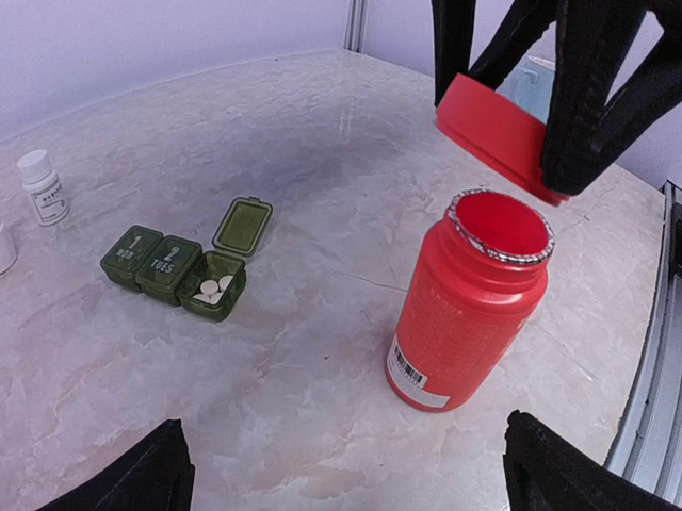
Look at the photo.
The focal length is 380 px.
**Question:** Which side of the red bottle at pixel (480, 279) do I nudge, left or right, so it ends up closer to the middle of the image? Format: JSON
**Answer:** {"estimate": "right"}

**Question:** From the viewpoint of someone looking out from the camera, is the red cap at pixel (503, 135) on their right or left? Format: JSON
**Answer:** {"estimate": "right"}

